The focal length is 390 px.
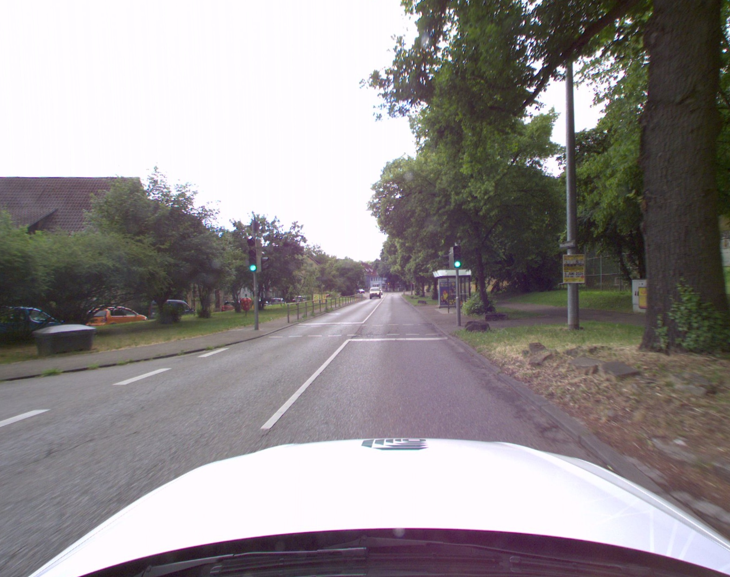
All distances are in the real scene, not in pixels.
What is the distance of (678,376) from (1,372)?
12025 mm

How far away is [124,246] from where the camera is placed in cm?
1531

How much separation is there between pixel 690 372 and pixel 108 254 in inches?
658

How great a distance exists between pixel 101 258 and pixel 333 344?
9.45m

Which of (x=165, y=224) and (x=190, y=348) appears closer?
(x=190, y=348)

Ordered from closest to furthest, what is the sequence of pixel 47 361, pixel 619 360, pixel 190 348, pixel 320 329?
pixel 619 360 → pixel 47 361 → pixel 190 348 → pixel 320 329

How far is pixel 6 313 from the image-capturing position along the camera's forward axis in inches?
512

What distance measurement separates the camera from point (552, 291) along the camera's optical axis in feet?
117

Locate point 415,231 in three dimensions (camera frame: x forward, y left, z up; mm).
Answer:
(17952, -2361, 2583)

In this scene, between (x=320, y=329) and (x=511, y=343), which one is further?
(x=320, y=329)

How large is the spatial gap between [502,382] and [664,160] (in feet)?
12.6

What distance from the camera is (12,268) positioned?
1060 cm

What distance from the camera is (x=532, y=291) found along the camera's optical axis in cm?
3955

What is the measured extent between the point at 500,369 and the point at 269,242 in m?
25.2

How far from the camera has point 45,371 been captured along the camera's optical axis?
27.8 ft

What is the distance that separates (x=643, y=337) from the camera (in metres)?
5.43

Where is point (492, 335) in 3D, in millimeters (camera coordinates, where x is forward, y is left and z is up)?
(10987, -3655, -1316)

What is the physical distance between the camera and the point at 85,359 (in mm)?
9991

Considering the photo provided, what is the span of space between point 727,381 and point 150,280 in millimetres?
16926

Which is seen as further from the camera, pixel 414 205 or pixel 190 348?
pixel 414 205

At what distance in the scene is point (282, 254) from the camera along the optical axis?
3051cm

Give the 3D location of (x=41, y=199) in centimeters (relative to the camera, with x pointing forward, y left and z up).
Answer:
(3200, 2479, 677)

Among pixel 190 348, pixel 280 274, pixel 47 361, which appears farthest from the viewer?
pixel 280 274
